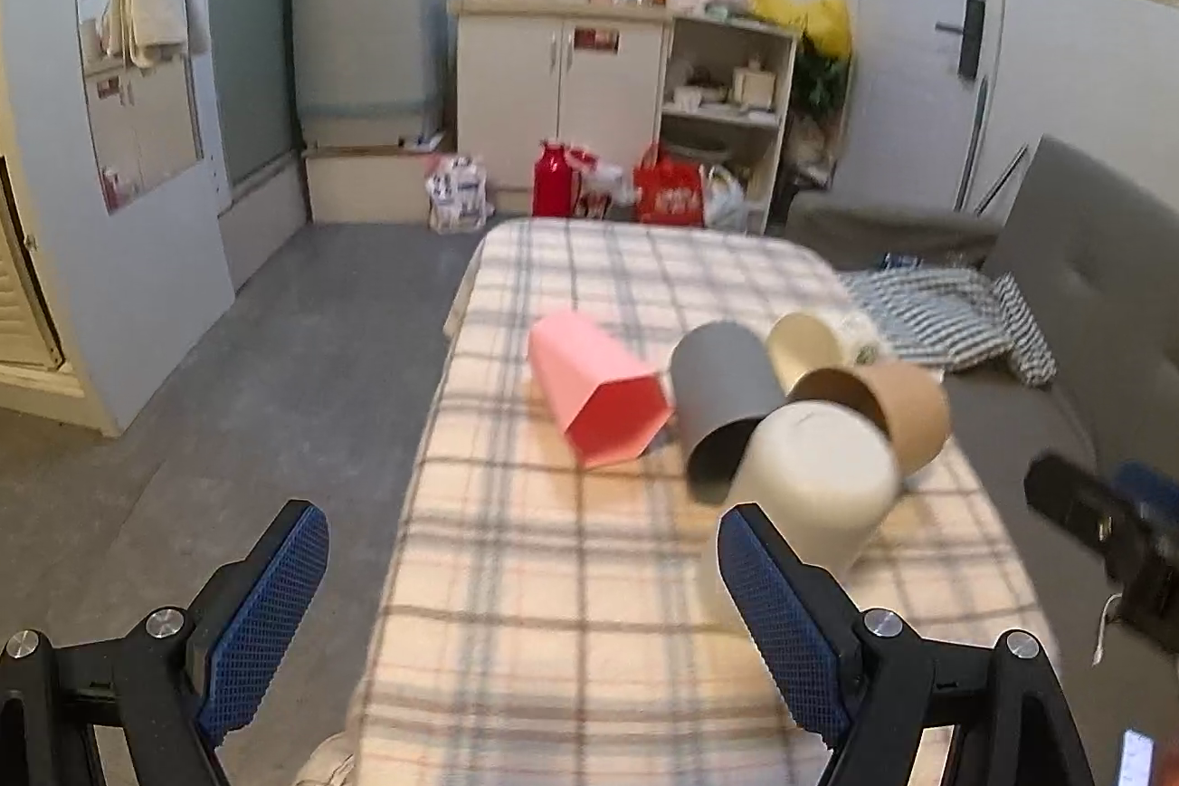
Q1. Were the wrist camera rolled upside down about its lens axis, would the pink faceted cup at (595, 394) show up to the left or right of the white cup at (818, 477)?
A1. Right

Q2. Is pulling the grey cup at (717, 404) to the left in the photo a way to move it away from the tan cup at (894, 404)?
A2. Yes

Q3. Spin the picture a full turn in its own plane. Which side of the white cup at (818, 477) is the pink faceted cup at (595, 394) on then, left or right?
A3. Left

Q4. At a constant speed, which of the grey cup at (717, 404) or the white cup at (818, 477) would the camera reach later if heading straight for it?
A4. The grey cup

